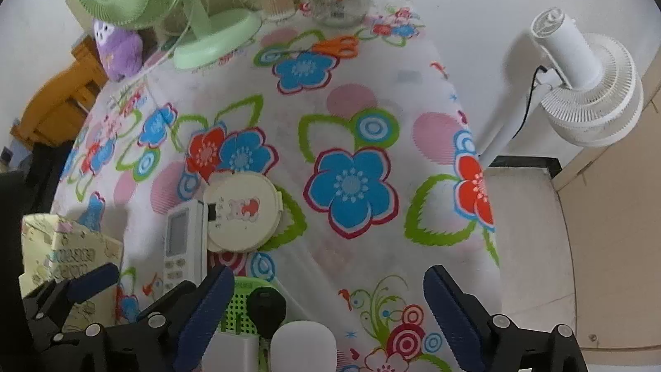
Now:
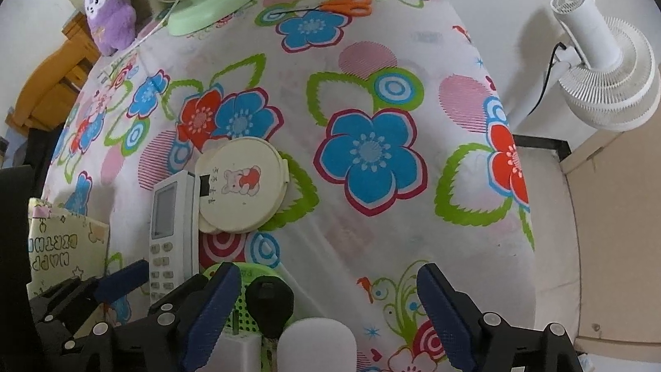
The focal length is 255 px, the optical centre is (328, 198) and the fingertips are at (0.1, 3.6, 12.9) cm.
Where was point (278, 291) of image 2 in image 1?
[273, 300]
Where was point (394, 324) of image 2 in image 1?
[370, 328]
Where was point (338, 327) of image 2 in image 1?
[321, 329]
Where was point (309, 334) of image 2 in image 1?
[297, 334]
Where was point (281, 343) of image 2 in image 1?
[274, 341]
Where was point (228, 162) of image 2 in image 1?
[231, 192]
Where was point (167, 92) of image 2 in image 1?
[175, 125]
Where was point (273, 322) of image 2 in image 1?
[269, 325]
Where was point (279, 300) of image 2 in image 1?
[274, 307]
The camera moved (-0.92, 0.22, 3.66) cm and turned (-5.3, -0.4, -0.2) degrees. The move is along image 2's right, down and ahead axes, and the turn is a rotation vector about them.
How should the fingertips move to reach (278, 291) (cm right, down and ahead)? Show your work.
Match in image 1: (273, 300)
Lens distortion: too large to triangulate
Depth by eye ~ 14.1 cm
Right of the camera ~ -3.0 cm
Down from the camera ~ 5.5 cm
Offset = (right, down, depth) - fingertips = (-3.0, 5.5, 14.1) - (0.1, 3.6, 12.9) = (-3.1, 1.9, 1.2) cm
Between the fingers? no
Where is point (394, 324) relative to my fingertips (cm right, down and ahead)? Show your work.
Match in image 1: (370, 328)
Lens distortion: too large to triangulate
Depth by eye ~ 14.1 cm
Right of the camera ~ 4.1 cm
Down from the camera ~ 7.8 cm
Offset = (right, down, depth) - fingertips = (4.1, 7.8, 14.1) - (0.1, 3.6, 12.9) = (4.0, 4.2, 1.2) cm
Between the fingers? no
